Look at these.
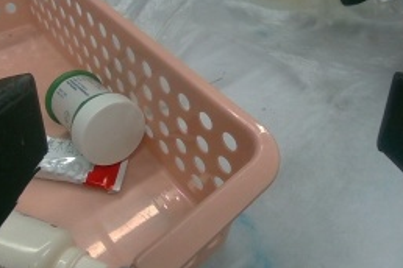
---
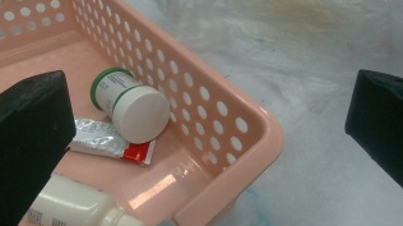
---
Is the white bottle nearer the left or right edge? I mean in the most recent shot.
left

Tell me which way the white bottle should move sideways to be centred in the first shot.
right

